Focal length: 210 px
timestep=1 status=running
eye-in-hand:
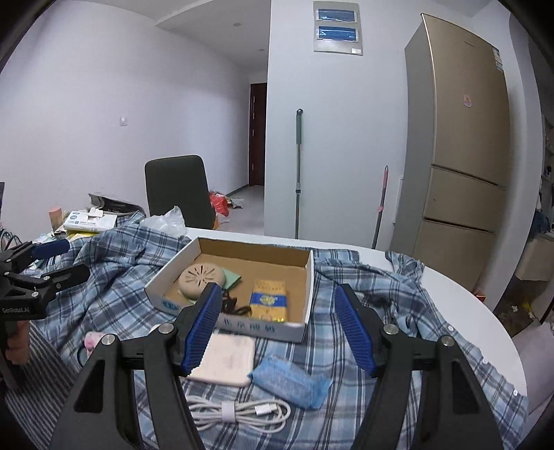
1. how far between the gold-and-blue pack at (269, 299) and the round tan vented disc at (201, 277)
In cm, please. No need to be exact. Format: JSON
{"value_cm": 12}
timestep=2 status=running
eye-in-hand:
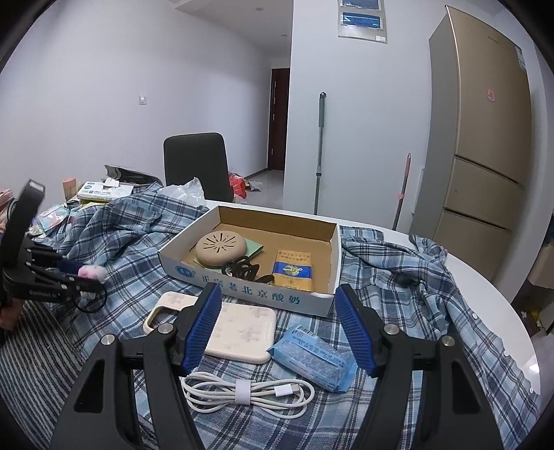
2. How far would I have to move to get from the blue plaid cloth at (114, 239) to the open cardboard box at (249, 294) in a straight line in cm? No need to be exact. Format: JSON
{"value_cm": 28}
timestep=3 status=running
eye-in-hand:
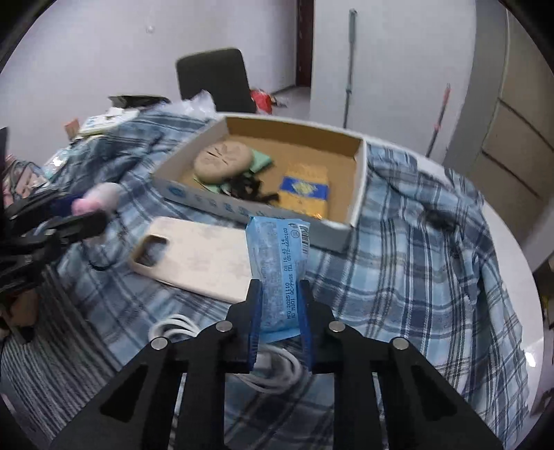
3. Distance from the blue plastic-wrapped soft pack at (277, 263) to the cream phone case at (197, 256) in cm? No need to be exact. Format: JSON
{"value_cm": 9}
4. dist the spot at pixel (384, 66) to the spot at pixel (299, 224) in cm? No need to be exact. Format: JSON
{"value_cm": 128}
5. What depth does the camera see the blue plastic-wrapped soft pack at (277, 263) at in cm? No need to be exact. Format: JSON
{"value_cm": 13}
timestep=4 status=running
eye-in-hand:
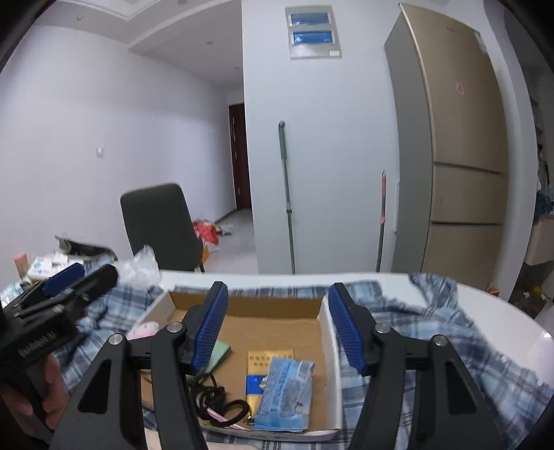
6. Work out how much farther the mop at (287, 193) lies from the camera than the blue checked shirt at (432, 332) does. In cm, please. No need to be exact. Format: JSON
{"value_cm": 111}
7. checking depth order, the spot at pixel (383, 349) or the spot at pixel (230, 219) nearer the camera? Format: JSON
{"value": "spot at pixel (383, 349)"}
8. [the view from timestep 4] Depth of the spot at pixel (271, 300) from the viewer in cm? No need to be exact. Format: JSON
{"value_cm": 28}
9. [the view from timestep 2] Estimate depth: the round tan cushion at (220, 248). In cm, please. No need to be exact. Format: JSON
{"value_cm": 31}
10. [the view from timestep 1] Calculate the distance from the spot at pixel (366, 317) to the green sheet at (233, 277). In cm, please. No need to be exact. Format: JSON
{"value_cm": 30}
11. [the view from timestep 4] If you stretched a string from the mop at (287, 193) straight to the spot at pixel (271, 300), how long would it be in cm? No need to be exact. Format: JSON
{"value_cm": 106}
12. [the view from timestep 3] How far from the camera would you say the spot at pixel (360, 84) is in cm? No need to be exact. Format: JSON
{"value_cm": 96}
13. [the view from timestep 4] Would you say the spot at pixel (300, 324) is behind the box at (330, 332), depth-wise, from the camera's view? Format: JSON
{"value": true}
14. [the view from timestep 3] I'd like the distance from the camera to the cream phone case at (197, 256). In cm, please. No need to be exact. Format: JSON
{"value_cm": 18}
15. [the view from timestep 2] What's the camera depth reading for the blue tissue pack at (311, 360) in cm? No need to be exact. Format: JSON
{"value_cm": 16}
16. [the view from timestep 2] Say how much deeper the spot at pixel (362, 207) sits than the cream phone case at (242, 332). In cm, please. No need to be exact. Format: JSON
{"value_cm": 116}
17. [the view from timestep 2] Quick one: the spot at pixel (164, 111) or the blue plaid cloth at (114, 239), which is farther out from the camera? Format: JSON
{"value": "spot at pixel (164, 111)"}
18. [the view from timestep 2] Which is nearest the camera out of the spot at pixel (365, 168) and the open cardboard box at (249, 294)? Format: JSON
{"value": "open cardboard box at (249, 294)"}
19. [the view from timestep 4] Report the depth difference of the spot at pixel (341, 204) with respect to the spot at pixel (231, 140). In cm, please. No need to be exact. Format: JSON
{"value_cm": -258}
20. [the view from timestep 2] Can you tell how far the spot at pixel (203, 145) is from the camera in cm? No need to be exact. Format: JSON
{"value_cm": 103}
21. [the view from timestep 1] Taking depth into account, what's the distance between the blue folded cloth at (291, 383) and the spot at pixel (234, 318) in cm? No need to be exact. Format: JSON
{"value_cm": 11}
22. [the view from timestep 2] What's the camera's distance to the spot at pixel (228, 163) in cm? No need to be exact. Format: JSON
{"value_cm": 293}
